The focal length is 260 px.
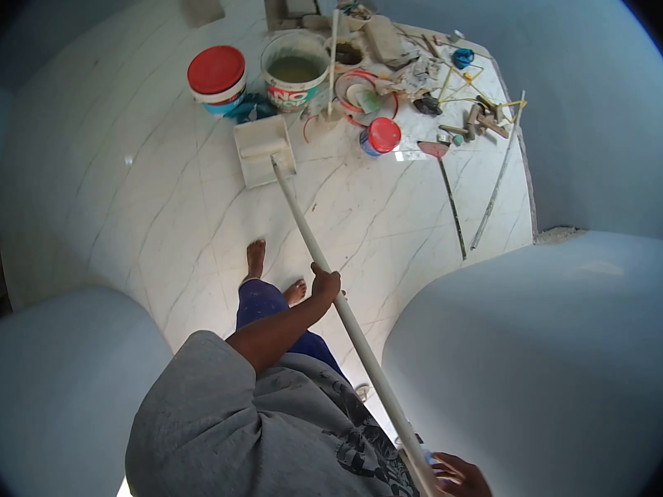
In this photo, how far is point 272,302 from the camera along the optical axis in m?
0.77

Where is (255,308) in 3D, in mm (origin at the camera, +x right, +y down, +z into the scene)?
(-216, 169, 693)

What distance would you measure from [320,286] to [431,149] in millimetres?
1312

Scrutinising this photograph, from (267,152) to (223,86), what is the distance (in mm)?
418

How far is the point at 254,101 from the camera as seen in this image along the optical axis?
3.997 feet

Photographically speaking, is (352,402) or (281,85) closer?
(352,402)

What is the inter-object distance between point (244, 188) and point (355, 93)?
851mm

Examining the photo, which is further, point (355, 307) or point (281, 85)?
point (355, 307)

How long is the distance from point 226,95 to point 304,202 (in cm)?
70.8

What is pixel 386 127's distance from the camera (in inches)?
47.05

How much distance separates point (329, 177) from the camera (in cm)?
135.9

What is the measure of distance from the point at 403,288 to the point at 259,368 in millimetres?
1249

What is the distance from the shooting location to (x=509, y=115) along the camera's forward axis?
1.59 metres

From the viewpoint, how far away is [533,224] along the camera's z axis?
1780mm

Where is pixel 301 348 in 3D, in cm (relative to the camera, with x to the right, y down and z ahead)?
(-6.6, 22.7, 54.6)

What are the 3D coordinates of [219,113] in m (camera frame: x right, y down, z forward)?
(-0.590, -0.733, 1.135)

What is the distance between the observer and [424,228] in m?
1.50

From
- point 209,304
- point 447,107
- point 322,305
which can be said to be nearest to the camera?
point 322,305

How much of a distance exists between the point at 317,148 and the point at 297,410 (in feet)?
4.21

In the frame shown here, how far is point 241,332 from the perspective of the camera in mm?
398

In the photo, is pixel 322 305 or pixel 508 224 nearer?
pixel 322 305

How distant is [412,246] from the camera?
150.6 centimetres

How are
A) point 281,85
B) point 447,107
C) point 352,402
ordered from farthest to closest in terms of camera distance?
point 447,107 > point 281,85 > point 352,402
